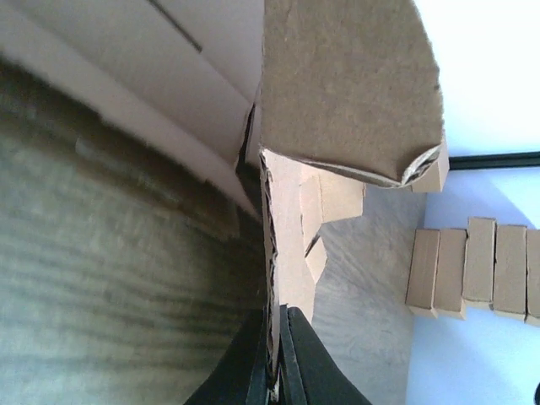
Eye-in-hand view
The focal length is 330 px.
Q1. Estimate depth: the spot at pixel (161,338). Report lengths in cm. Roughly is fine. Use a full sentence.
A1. The camera sees the spot at pixel (161,338) at a depth of 22 centimetres.

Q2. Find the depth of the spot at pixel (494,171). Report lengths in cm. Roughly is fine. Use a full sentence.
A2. The camera sees the spot at pixel (494,171) at a depth of 86 centimetres.

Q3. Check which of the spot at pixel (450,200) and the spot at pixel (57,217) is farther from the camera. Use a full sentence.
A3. Of the spot at pixel (450,200) and the spot at pixel (57,217), the camera is farther from the spot at pixel (450,200).

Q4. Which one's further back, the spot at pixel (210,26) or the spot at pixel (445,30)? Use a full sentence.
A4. Between the spot at pixel (210,26) and the spot at pixel (445,30), the object deeper in the scene is the spot at pixel (445,30).

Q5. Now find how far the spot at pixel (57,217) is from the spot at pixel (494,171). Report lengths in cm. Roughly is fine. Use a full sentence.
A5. The real-world distance between the spot at pixel (494,171) and the spot at pixel (57,217) is approximately 98 centimetres.

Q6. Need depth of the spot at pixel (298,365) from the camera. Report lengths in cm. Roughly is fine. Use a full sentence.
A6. The spot at pixel (298,365) appears at a camera distance of 6 centimetres.

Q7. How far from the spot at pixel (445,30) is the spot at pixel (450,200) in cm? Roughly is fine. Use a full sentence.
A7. The direct distance between the spot at pixel (450,200) and the spot at pixel (445,30) works out to 48 centimetres.

